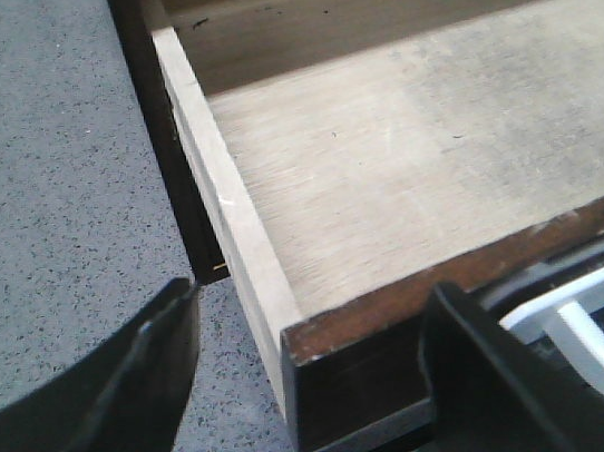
lateral delta fingertips to the drawer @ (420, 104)
Answer: 6 cm to the right, approximately.
Along the gripper's pointing direction, would the drawer lie beyond a 30 cm advance? (yes/no)
Answer: No.
